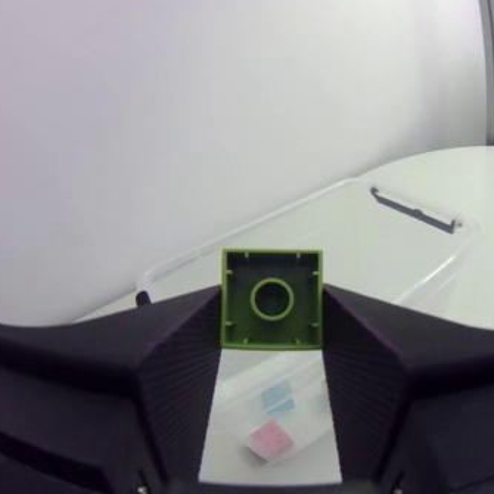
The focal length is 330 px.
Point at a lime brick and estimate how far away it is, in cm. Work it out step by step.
Pixel: (272, 300)
Edge pixels: (271, 249), (271, 350)
Span in pixels = 350 - 249 = 101 px
True span ≈ 3.3 cm
Depth = focal length * true span / span in pixels = 330 * 3.3 / 101 = 10.8 cm
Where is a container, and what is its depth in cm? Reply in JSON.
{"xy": [401, 217], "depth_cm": 34.9}
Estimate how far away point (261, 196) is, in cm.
70.1
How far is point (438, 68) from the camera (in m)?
0.95
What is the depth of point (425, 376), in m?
0.04
